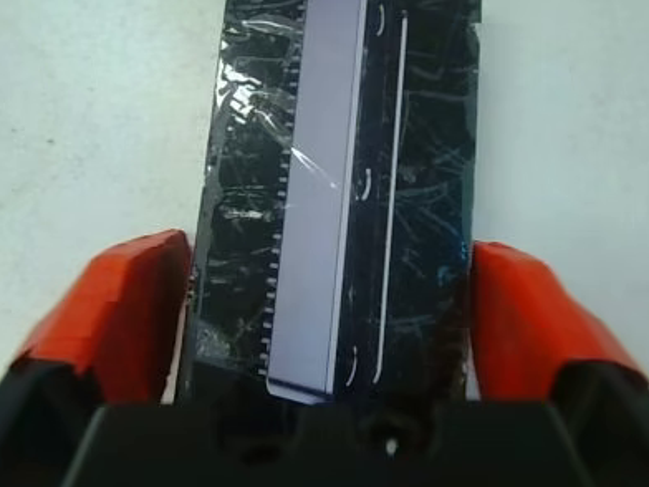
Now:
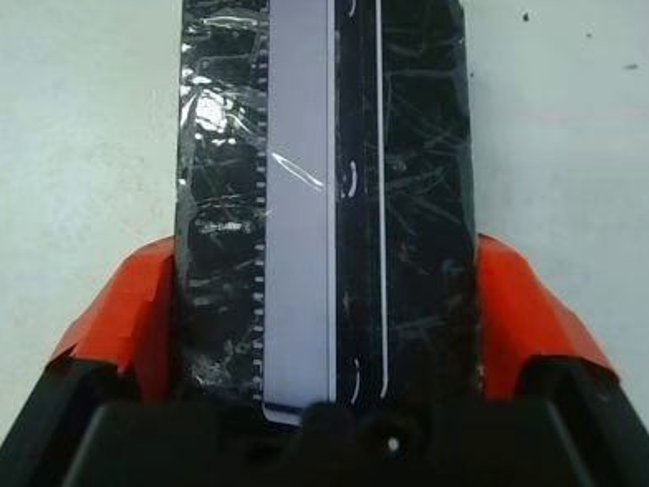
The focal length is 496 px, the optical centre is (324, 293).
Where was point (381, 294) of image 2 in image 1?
moved
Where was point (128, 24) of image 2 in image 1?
out of view
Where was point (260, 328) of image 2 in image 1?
moved
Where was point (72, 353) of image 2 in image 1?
on the gripper
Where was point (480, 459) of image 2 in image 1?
on the gripper
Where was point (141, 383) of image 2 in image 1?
on the gripper
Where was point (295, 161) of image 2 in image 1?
moved
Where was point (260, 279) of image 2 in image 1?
moved
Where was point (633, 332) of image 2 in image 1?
out of view
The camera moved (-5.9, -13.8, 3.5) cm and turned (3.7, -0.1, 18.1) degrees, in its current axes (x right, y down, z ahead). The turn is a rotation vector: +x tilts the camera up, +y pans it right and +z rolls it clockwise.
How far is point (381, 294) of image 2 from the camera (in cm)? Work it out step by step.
In image 1: it moved, so can't triangulate
Estimated depth ≈ 9.9 cm
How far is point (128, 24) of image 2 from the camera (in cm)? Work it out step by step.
In image 1: out of view, so can't triangulate
Estimated depth ≈ 12.6 cm
